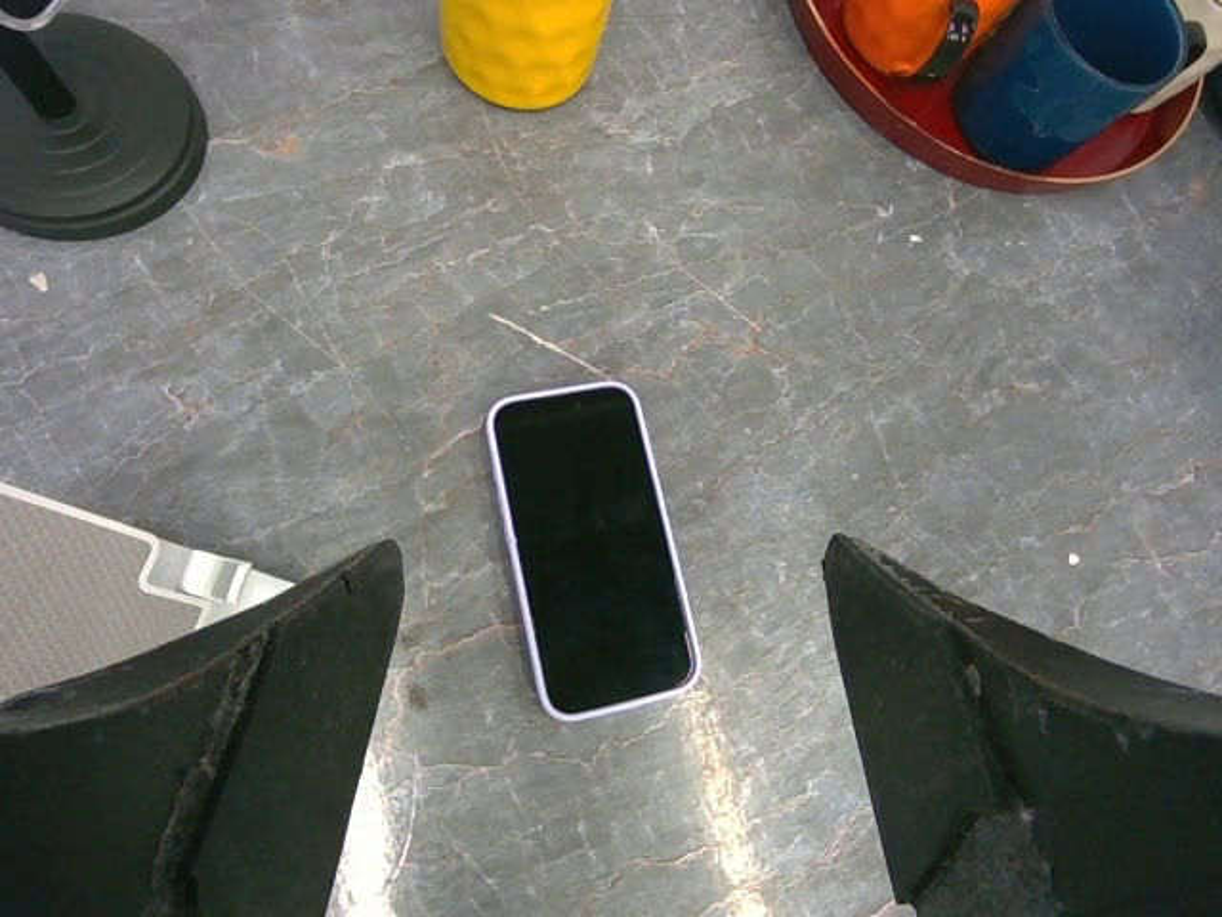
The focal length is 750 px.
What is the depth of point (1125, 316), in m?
0.462
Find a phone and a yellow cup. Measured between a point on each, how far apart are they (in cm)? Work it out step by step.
Phone: at (604, 610), depth ~ 34.0 cm
Yellow cup: at (520, 52), depth ~ 36.1 cm
Offset in the image plane ~ 26.9 cm
Depth offset = 36.1 - 34.0 = 2.1 cm
Straight-line distance = sqrt(offset in the image plane**2 + depth offset**2) = sqrt(26.9**2 + 2.1**2) = 27.0 cm
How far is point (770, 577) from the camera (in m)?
0.372
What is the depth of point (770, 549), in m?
0.376
